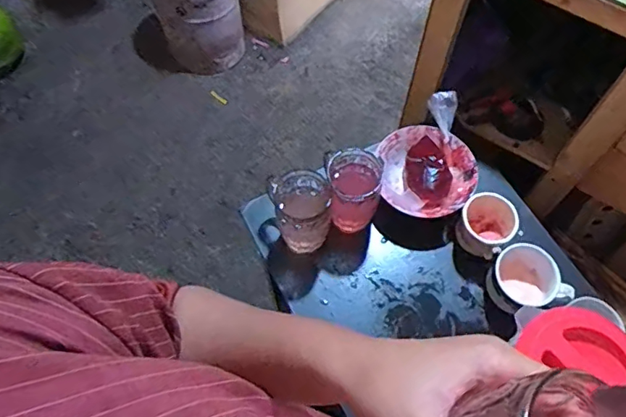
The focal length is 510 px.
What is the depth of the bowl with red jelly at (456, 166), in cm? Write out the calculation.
Opposite edges: (382, 176), (479, 176)
True size ≈ 14.7 cm
Size in the image = 479 − 382 = 97 px
Depth = focal length × true size ÷ size in the image = 510 × 14.7 ÷ 97 = 77.3 cm
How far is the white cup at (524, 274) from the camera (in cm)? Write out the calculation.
Opposite edges: (485, 289), (574, 289)
True size ≈ 12.1 cm
Size in the image = 574 − 485 = 89 px
Depth = focal length × true size ÷ size in the image = 510 × 12.1 ÷ 89 = 69.3 cm
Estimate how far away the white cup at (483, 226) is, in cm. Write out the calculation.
Opposite edges: (460, 247), (508, 200)
True size ≈ 9.7 cm
Size in the image = √((508 − 460)² + (247 − 200)²) = 67 px
Depth = focal length × true size ÷ size in the image = 510 × 9.7 ÷ 67 = 73.8 cm
